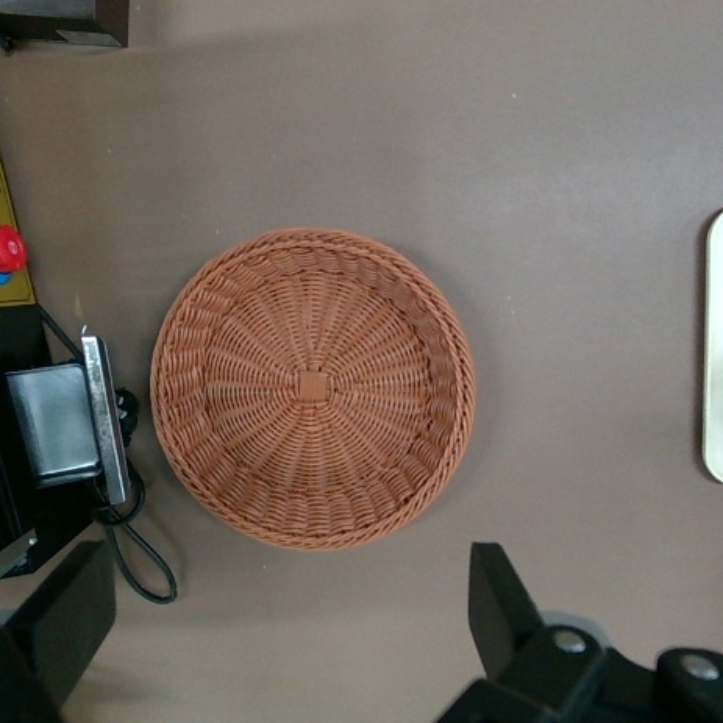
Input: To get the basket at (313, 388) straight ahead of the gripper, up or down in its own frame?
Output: down
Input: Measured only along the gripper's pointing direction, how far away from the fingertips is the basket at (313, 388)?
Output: 16 in
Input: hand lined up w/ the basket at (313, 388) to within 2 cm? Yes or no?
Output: no
